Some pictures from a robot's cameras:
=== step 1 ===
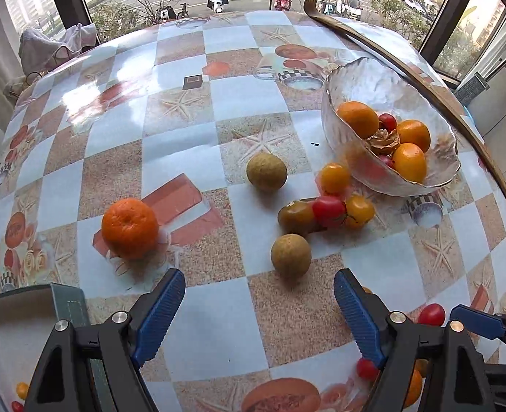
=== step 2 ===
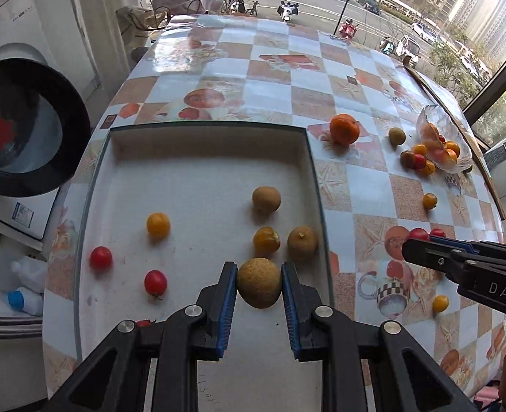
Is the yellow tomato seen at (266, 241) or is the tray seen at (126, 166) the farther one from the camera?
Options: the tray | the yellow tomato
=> the tray
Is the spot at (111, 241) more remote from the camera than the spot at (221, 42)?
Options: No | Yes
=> No
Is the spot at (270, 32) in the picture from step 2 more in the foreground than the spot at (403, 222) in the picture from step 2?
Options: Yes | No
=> No
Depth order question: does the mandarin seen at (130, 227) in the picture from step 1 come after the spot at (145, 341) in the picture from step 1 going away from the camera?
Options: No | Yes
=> Yes
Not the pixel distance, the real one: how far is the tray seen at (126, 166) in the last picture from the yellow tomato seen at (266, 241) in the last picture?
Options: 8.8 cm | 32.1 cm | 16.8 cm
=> 16.8 cm
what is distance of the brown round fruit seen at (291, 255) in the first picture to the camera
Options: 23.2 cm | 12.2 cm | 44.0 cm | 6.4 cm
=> 12.2 cm
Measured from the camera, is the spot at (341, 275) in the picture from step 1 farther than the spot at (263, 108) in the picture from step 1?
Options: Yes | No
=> No
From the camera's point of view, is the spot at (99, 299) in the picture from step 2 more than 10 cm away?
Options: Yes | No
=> Yes
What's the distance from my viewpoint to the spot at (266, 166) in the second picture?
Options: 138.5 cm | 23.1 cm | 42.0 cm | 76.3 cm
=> 23.1 cm
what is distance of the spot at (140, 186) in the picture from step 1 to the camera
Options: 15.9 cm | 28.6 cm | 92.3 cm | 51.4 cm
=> 15.9 cm
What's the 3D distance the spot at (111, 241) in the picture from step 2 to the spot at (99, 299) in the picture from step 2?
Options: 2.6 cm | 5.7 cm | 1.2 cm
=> 5.7 cm
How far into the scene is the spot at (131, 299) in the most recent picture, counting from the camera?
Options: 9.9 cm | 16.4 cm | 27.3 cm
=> 16.4 cm
